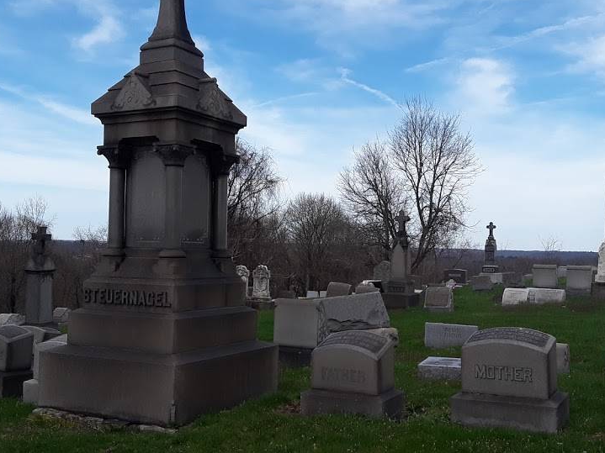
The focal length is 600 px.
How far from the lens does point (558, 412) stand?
5671mm

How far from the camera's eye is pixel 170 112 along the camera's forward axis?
7170 mm

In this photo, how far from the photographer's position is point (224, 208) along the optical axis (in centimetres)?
807

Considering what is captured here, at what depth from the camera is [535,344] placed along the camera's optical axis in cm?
594

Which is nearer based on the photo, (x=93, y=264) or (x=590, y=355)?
(x=590, y=355)

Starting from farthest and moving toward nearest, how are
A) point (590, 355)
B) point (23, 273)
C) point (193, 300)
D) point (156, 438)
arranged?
point (23, 273) > point (590, 355) > point (193, 300) > point (156, 438)

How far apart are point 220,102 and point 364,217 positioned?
29609 mm

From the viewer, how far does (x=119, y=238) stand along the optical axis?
7.61 metres

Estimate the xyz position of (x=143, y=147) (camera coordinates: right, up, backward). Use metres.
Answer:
(-1.98, 0.98, -7.61)

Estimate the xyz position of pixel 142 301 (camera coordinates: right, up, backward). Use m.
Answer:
(-1.86, -0.87, -7.08)

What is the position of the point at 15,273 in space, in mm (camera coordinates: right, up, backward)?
(-16698, -2760, -35739)

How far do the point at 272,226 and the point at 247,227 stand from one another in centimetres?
411

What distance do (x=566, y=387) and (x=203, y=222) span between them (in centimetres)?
516

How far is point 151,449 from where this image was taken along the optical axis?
18.6 feet

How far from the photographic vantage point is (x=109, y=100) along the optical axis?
758 centimetres

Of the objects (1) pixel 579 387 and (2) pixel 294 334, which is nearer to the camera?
(1) pixel 579 387

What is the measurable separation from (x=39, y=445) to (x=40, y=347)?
6.40 feet

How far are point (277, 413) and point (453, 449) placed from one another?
90.6 inches

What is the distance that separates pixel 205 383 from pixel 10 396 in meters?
3.85

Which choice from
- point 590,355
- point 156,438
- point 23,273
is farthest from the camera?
point 23,273

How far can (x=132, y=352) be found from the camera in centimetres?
688

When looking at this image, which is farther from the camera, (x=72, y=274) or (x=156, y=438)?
(x=72, y=274)

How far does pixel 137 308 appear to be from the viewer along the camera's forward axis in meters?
7.10
